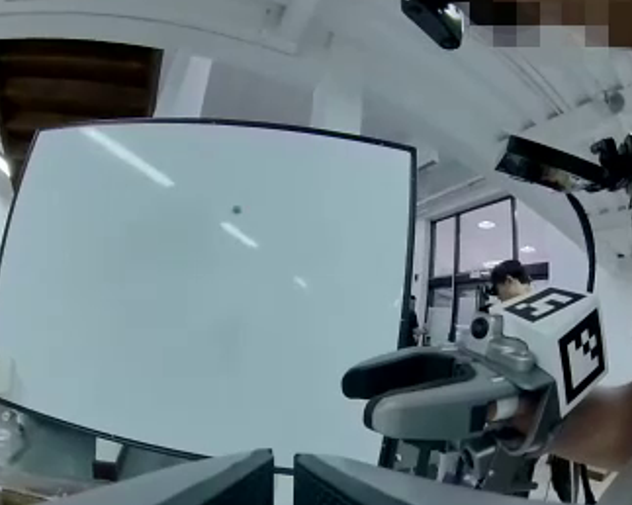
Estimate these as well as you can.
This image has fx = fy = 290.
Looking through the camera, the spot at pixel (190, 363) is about 625 millimetres away.
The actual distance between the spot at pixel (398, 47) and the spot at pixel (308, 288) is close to 1798 millimetres.
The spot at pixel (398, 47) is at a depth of 1726 millimetres.
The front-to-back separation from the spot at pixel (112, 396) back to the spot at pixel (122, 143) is 163 millimetres.
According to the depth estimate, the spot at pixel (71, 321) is 609 millimetres from the camera.
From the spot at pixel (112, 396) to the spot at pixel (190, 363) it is 236 millimetres.
